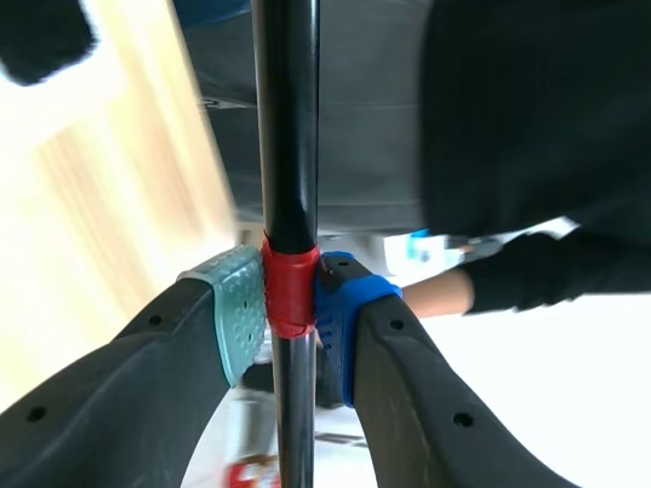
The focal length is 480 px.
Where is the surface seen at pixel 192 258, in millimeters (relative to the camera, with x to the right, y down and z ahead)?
(-160, 18, 573)

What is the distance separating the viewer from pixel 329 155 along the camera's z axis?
654mm

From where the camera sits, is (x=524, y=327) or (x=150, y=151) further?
(x=524, y=327)

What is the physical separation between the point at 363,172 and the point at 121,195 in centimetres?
32.4

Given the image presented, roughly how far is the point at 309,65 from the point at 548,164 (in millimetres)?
551

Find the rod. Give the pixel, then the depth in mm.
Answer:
[286,113], 99 mm

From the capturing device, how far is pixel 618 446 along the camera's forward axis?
6.540 feet

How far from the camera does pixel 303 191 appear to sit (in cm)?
10.9

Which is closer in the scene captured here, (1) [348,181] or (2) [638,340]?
(1) [348,181]

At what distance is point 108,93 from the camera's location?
1.057ft

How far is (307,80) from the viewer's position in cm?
9.7

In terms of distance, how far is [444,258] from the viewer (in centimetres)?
220.1

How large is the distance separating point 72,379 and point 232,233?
1.997 feet

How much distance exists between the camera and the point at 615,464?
6.562ft

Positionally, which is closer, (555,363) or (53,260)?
(53,260)

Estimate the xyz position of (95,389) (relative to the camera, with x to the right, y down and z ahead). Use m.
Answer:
(-0.032, 0.020, 0.066)

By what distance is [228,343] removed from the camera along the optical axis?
0.349ft

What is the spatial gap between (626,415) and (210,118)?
216.0cm
